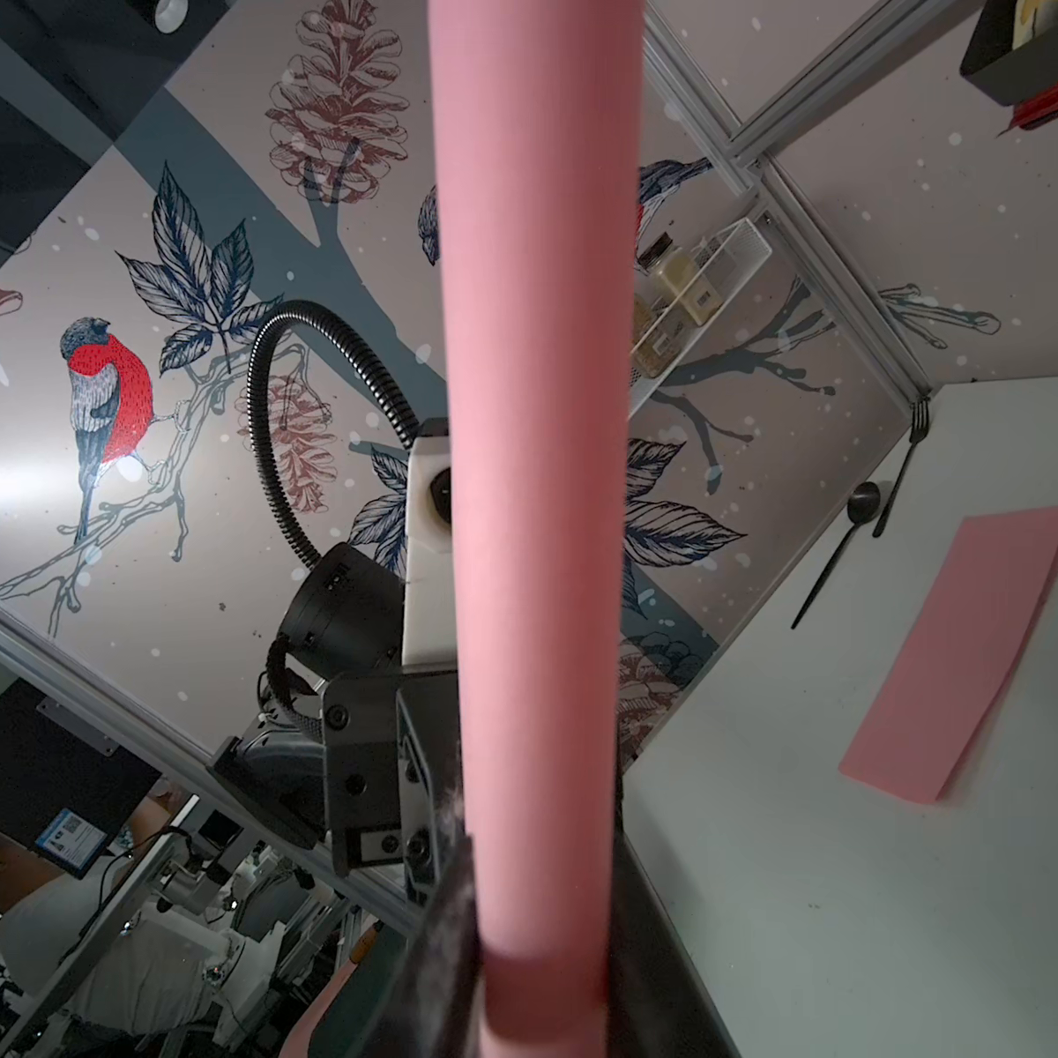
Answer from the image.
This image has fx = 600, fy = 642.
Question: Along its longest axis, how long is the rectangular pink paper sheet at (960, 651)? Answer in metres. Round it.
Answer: Around 0.30 m, longest side.

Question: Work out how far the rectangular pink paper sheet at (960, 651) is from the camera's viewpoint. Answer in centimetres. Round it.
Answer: 55 cm.

